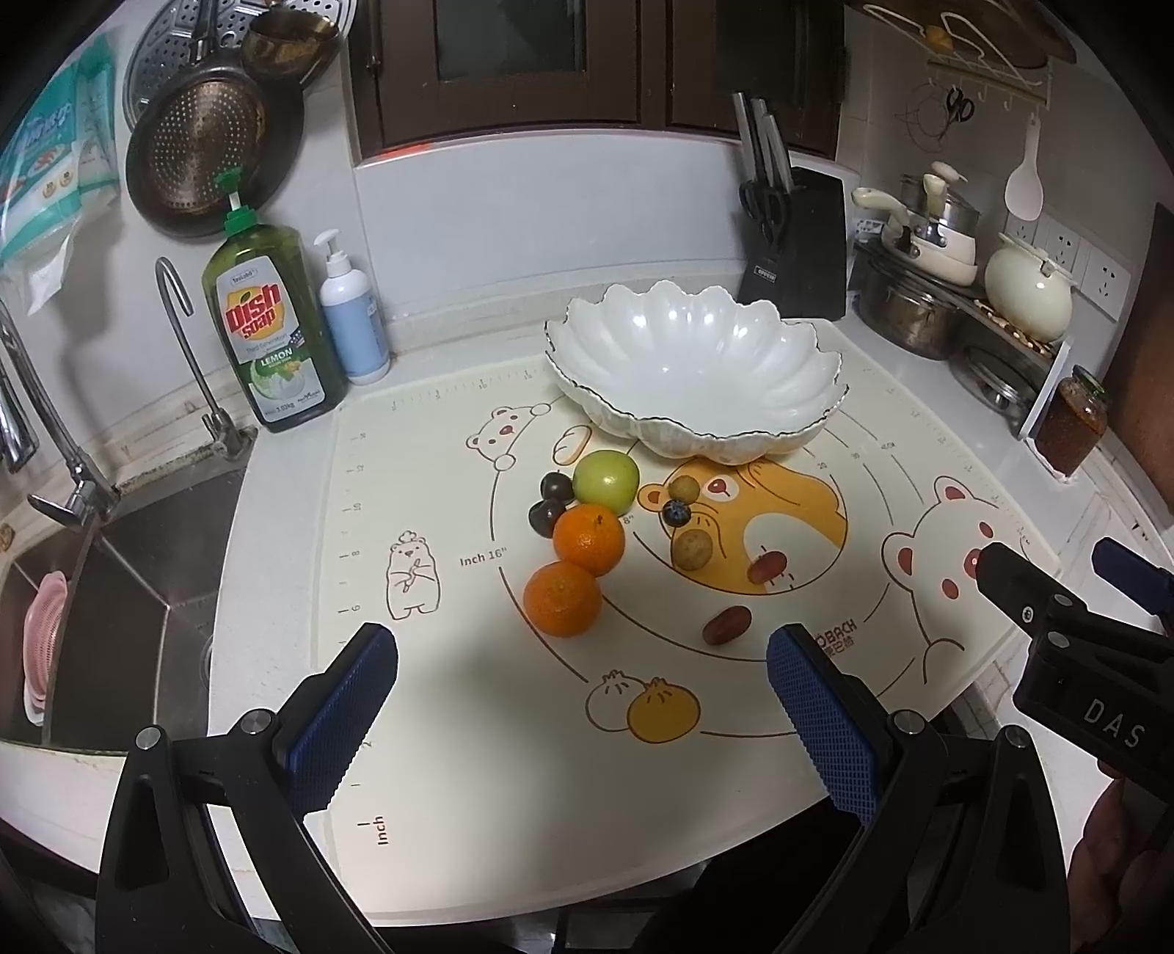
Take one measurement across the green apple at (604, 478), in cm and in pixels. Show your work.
Actual size ≈ 4.5 cm
Endpoints: (576, 467), (636, 491)
Apparent size = √((636 - 576)² + (491 - 467)²) = 65 px
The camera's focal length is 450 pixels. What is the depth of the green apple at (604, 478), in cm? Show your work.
Depth = focal length · actual size / apparent size = 450 · 4.5 / 65 = 31.2 cm
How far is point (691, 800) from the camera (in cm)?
20.0
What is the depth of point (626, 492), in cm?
30.9
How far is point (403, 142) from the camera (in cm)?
39.1
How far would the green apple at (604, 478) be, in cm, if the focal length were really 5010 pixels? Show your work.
Depth = focal length · actual size / apparent size = 5010 · 4.5 / 65 = 346.8 cm
